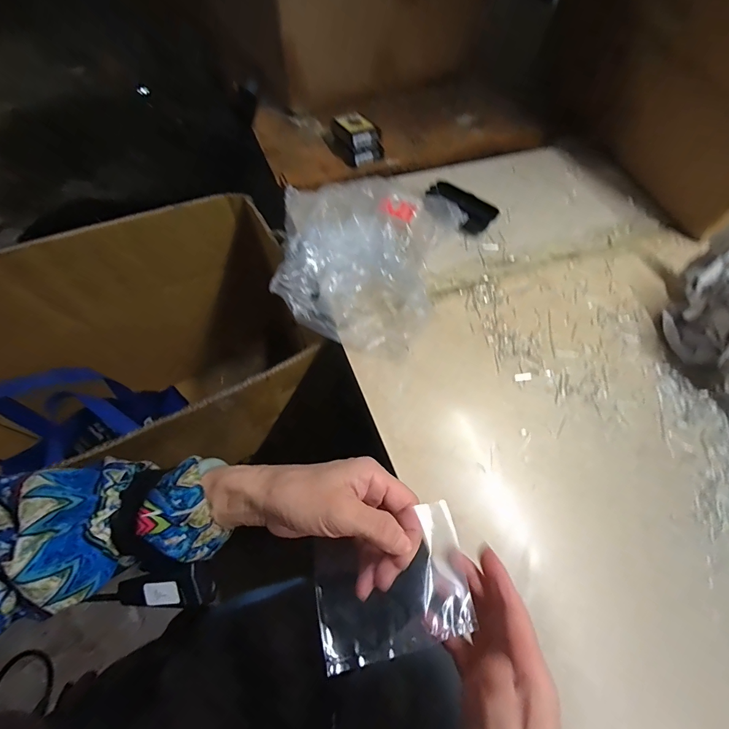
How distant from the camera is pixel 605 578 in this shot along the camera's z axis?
1.119 feet

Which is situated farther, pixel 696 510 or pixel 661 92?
pixel 661 92

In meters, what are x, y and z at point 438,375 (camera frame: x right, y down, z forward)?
(0.087, 0.013, 0.436)

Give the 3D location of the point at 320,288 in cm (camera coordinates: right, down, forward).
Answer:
(-5.5, -9.4, 46.0)

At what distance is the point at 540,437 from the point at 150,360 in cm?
76.6

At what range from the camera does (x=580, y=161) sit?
2.178ft

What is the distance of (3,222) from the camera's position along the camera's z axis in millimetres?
1437

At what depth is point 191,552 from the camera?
267 mm

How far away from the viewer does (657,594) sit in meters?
0.338

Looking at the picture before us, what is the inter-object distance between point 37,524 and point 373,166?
0.610 meters

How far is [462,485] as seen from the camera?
37.5cm

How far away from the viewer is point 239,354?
3.065ft

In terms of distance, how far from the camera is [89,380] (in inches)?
21.97

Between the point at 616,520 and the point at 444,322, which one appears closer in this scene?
the point at 616,520

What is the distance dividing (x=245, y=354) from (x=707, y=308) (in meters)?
0.870

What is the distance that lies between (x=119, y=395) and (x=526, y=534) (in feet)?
2.032

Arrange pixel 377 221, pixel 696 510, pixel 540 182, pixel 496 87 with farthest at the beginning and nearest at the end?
pixel 496 87 → pixel 540 182 → pixel 377 221 → pixel 696 510

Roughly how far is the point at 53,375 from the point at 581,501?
674 mm

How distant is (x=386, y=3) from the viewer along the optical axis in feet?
1.975

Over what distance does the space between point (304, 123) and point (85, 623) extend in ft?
3.788

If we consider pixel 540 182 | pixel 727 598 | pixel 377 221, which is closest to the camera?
pixel 727 598

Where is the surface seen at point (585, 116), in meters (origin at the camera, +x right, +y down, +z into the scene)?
(0.412, -0.462, 0.692)

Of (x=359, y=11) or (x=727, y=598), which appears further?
(x=359, y=11)
